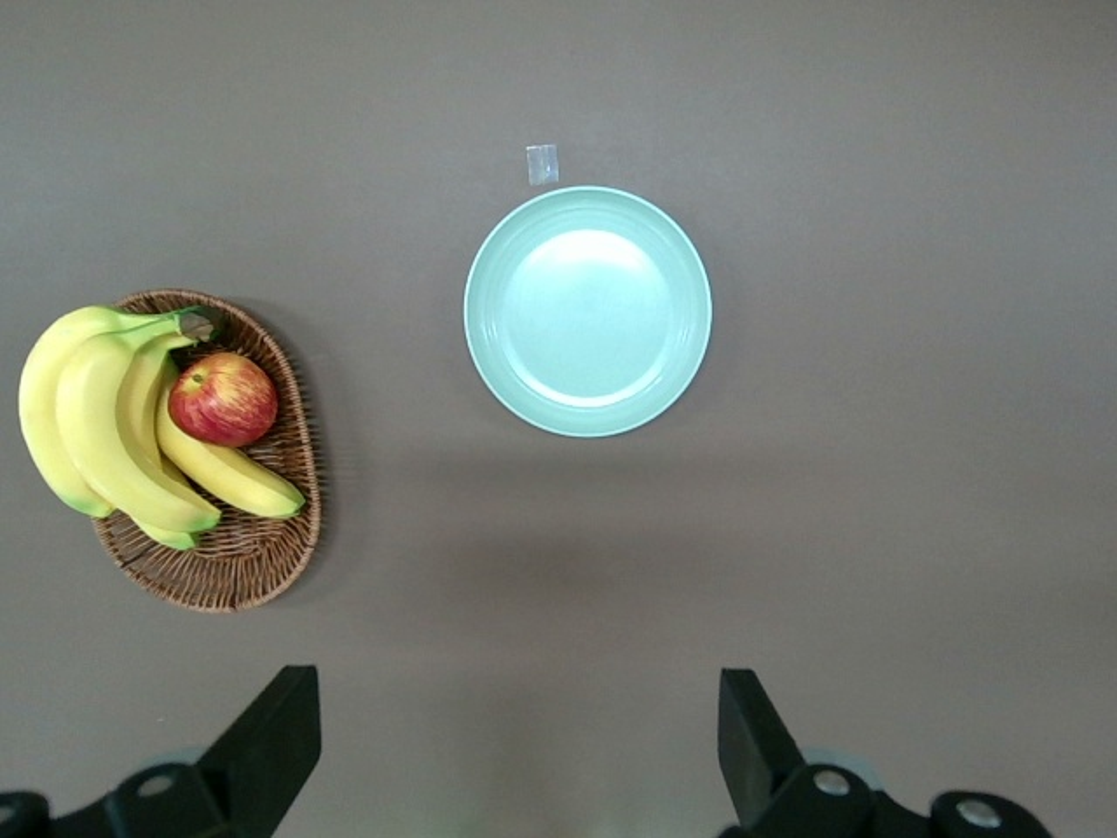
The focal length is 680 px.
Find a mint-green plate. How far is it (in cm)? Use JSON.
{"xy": [587, 288], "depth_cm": 55.2}
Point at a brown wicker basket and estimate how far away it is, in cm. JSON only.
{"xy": [250, 557], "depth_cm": 60.4}
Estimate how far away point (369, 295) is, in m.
0.565
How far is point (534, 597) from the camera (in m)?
0.606
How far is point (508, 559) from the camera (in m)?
0.601
